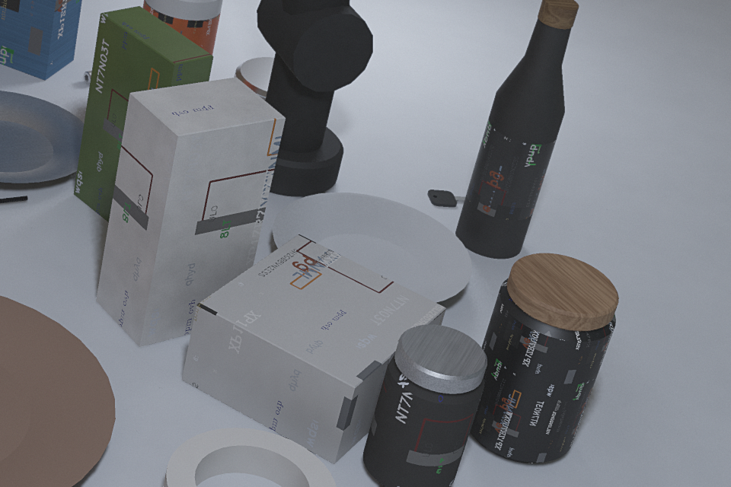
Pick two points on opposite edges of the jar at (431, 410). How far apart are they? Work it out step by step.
Physical span ≈ 6.5 cm
Edges: (379, 396), (472, 422)
Apparent span = √((472 − 379)² + (422 − 396)²) = 97 px
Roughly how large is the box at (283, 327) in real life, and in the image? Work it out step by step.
Physical span ≈ 13.4 cm
Edges: (217, 290), (382, 382)
Apparent span = √((382 − 217)² + (382 − 290)²) = 189 px
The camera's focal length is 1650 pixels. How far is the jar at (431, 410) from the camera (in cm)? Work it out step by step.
Distance from the camera = focal length × physical span ÷ apparent span = 1650 × 6.5 ÷ 97 = 110.6 cm
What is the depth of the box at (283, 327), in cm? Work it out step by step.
Distance from the camera = focal length × physical span ÷ apparent span = 1650 × 13.4 ÷ 189 = 117.0 cm
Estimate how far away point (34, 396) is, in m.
1.128
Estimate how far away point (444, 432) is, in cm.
109.9
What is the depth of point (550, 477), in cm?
118.6
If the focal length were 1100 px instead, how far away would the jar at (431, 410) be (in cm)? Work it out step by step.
Distance from the camera = focal length × physical span ÷ apparent span = 1100 × 6.5 ÷ 97 = 73.7 cm
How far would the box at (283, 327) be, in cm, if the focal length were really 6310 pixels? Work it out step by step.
Distance from the camera = focal length × physical span ÷ apparent span = 6310 × 13.4 ÷ 189 = 447.4 cm
